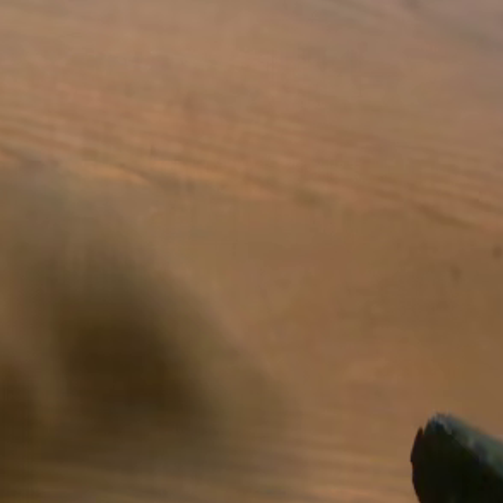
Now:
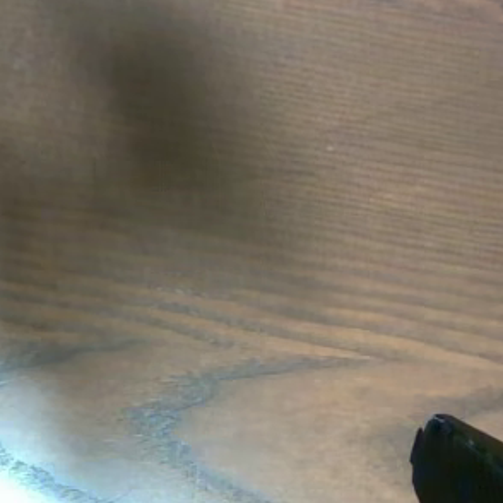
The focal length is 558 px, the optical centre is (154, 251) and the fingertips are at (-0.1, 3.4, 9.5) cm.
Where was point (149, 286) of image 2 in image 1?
[127, 472]
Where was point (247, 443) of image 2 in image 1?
out of view
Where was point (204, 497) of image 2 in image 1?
out of view
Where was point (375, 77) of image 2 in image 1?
[319, 266]
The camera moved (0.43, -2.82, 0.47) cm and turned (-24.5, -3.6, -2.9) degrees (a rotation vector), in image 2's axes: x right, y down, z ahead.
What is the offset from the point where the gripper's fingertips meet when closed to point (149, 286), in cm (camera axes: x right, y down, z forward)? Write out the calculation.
Same point in image 1: (127, 472)
Lens distortion: small
Without the rotation = (127, 472) rotated by (24.5, 3.6, 2.9) degrees = (159, 222)
Shift in y = 222 - 286 = -64 px
Pixels from centre = 222 - 251 = -29 px
Depth = (focal length · move down - pixels from centre · move ahead) / shift = (558 · (-2.82) - (-29) · 0.47) / (-64) = (-1573.56 - (-13.63)) / (-64) = -1559.93 / (-64) = 24.4 cm
Right of the camera = (x - centre x) · depth / focal length = (149 - 154) · 24.4 / 558 = -0.2 cm
Down from the camera = (y - centre y) · depth / focal length = (286 - 251) · 24.4 / 558 = 1.5 cm
From the fingertips = (right, down, depth) - fingertips = (-0.2, 1.5, 24.4) - (-0.1, 3.4, 9.5) = (-0.1, -1.9, 14.9) cm
Would closing now pinch that exact spot? no
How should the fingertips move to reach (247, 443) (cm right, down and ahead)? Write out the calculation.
Same point in image 1: out of view, so can't triangulate
Depth ≈ 24.0 cm
Right of the camera = (x - centre x) · depth / focal length = (247 - 154) · 24.0 / 558 = 4.0 cm
Down from the camera = (y - centre y) · depth / focal length = (443 - 251) · 24.0 / 558 = 8.3 cm
From the fingertips = (right, down, depth) - fingertips = (4.0, 8.3, 24.0) - (-0.1, 3.4, 9.5) = (4.1, 4.9, 14.5) cm
Would closing now pinch that exact spot? no
